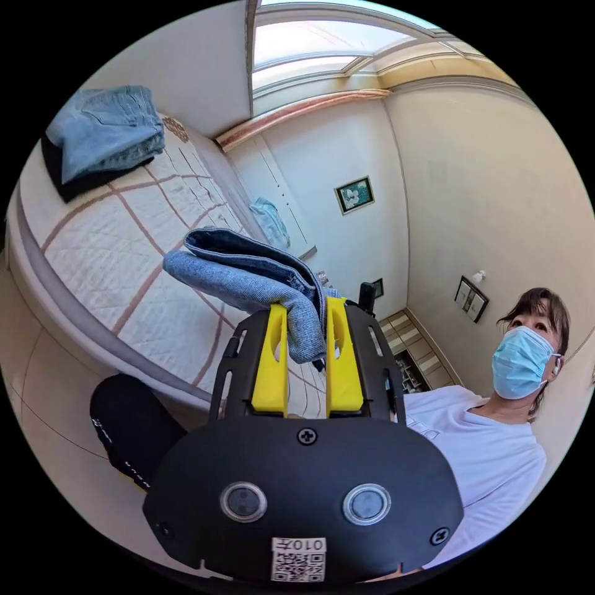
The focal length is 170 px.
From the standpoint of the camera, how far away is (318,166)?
2.44 m

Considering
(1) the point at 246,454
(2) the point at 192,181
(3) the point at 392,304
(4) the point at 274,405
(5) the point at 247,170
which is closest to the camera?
(1) the point at 246,454

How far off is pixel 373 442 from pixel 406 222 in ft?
15.25

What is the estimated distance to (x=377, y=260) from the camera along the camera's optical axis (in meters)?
4.02

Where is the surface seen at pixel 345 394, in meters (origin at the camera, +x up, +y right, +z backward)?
(-0.037, 0.019, -0.065)

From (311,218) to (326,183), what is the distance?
714 mm

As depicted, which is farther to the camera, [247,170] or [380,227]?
[380,227]

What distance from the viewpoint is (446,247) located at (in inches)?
105.76

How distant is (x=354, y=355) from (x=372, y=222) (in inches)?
157.27

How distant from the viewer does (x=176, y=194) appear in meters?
0.54

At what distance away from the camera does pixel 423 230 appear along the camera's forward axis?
10.244 feet

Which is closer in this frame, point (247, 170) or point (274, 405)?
point (274, 405)

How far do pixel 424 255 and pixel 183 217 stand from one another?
4667 millimetres

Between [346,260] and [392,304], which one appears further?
[392,304]

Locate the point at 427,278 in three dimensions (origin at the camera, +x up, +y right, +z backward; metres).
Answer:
(0.668, 3.373, -3.793)

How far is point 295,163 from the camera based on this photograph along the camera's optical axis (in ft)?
7.76

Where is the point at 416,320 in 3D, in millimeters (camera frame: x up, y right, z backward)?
(-569, 4084, -5217)

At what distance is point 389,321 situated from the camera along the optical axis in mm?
5814

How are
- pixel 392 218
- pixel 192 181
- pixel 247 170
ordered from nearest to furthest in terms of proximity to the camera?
pixel 192 181, pixel 247 170, pixel 392 218

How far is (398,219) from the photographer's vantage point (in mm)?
3329

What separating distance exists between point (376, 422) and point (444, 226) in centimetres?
402.6

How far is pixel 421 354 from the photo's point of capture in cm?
472.3
